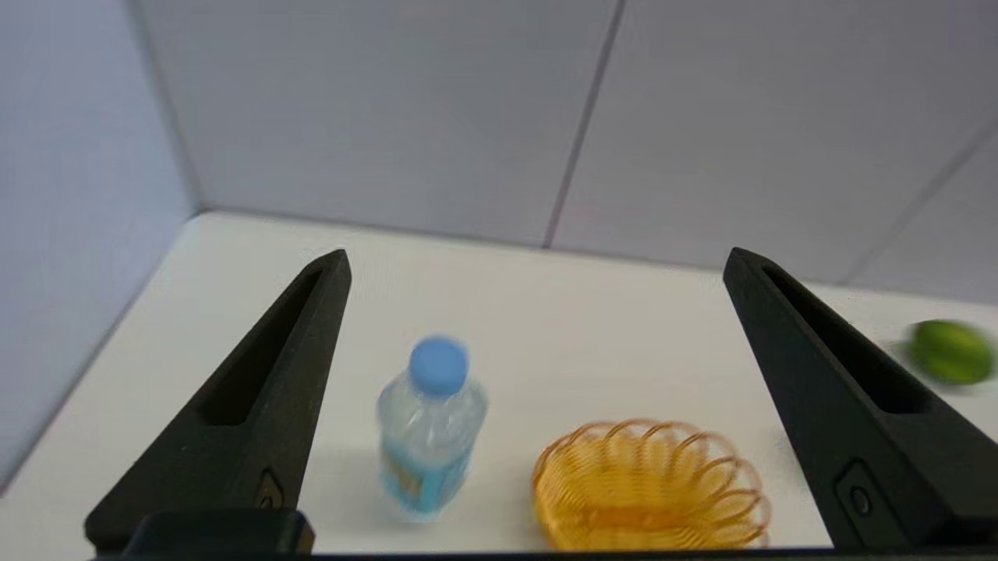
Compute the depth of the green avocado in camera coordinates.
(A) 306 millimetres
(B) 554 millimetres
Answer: B
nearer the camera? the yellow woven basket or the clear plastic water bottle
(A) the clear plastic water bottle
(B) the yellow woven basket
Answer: A
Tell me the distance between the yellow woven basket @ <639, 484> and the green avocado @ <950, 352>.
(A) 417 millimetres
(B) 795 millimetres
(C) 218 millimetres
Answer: A
